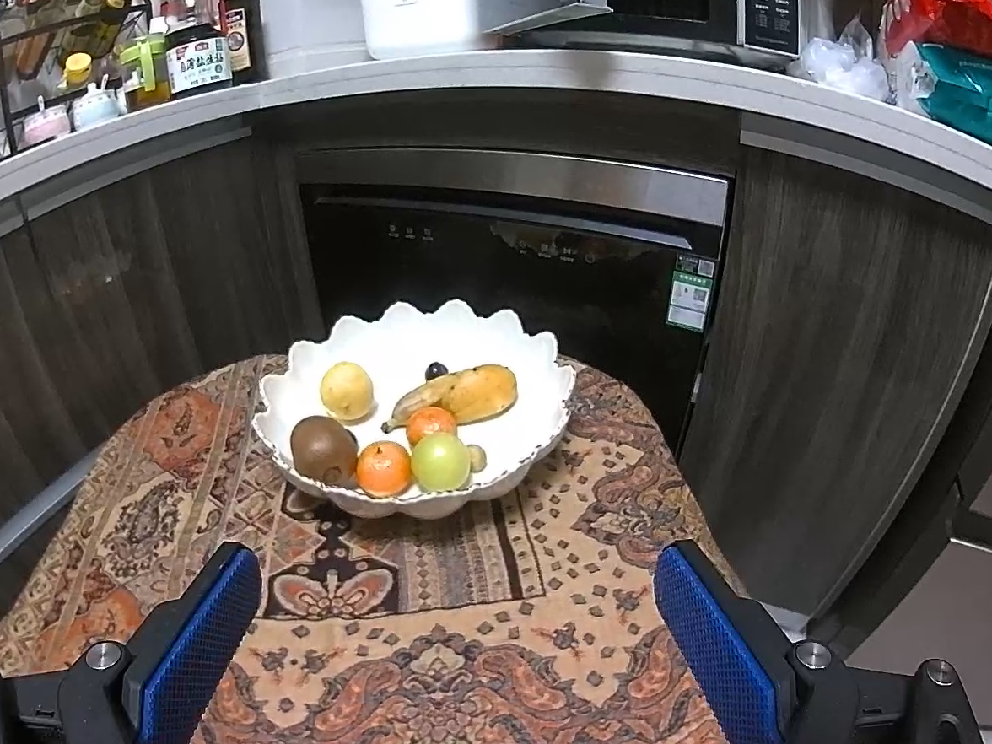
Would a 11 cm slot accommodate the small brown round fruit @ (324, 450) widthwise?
Yes

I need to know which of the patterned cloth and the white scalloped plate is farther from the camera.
white scalloped plate

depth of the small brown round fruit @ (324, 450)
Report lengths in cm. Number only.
40.2

